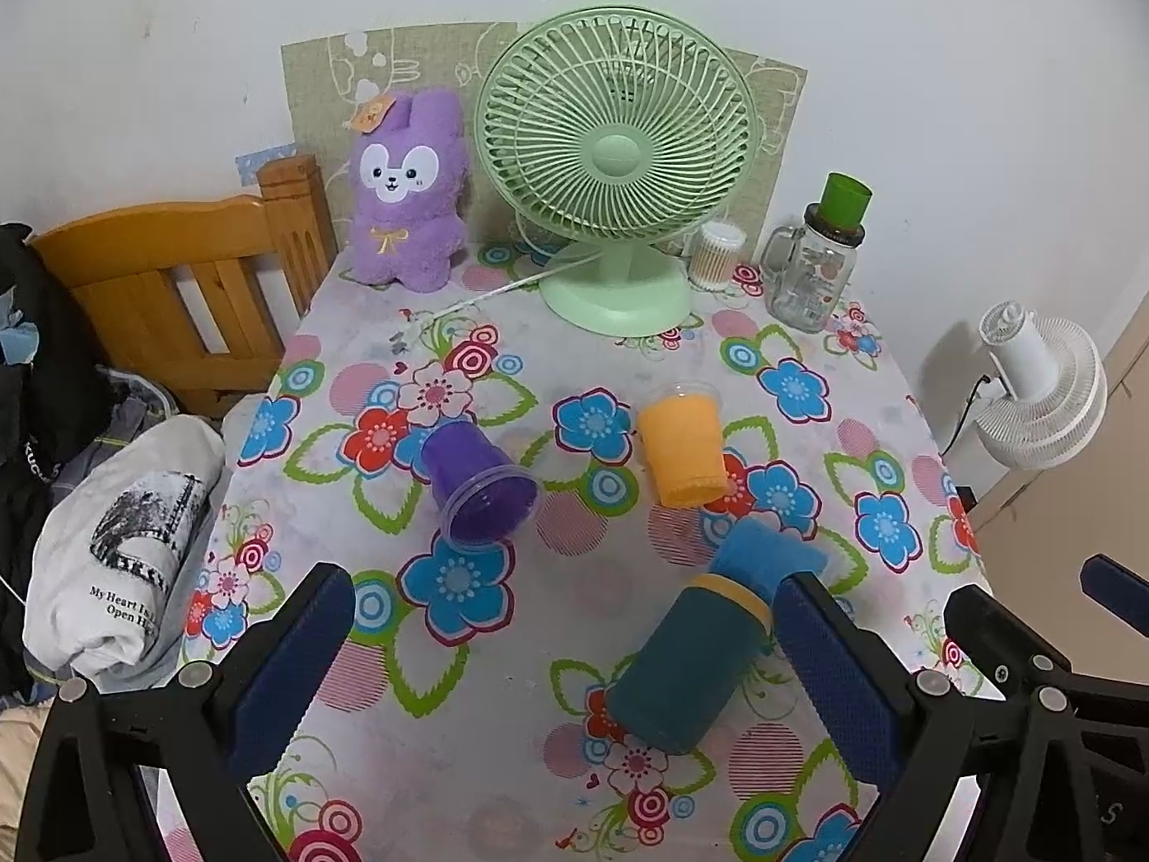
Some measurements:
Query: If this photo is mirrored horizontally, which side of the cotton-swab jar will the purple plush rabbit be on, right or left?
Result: right
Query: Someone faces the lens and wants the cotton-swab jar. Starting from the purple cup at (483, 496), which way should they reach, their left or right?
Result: left
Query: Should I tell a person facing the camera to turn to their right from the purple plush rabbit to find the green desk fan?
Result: no
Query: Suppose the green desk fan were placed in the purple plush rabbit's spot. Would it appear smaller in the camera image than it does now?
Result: yes
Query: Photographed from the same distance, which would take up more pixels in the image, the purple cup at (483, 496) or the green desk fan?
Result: the green desk fan
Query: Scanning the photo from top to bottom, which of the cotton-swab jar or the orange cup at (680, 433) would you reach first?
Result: the cotton-swab jar
